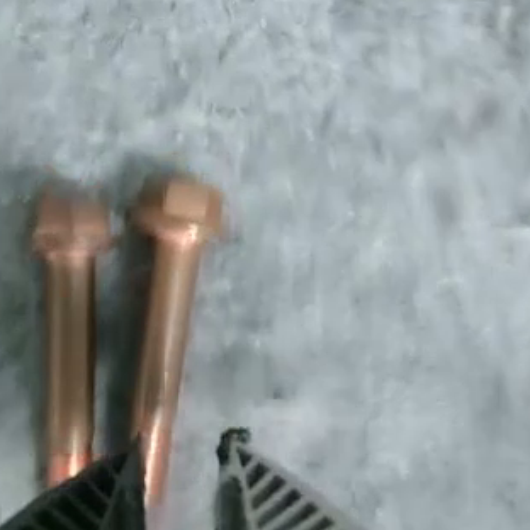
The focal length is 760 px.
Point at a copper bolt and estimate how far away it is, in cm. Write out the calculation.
Location: (179, 213)
Opposite edges: (160, 505), (180, 178)
Size in pixels = sqrt((180 - 160)**2 + (505 - 178)**2) = 328 px
Actual size ~ 6.4 cm
Depth = focal length * actual size / size in pixels = 760 * 6.4 / 328 = 14.8 cm
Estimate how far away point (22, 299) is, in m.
0.154
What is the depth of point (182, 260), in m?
0.145
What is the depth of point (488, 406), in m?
0.156
